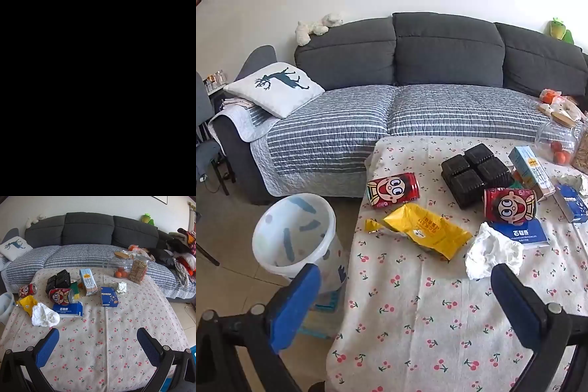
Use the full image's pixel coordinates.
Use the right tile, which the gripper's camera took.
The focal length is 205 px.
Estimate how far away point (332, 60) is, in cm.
80.6
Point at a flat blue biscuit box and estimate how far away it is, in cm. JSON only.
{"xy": [526, 235], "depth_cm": 27.7}
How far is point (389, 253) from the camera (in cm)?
29.5
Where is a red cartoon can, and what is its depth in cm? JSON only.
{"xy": [392, 190], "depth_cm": 33.2}
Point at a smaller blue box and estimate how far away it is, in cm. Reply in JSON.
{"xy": [572, 203], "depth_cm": 30.2}
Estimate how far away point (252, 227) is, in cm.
76.5
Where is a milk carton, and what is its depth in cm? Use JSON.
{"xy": [531, 169], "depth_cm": 34.1}
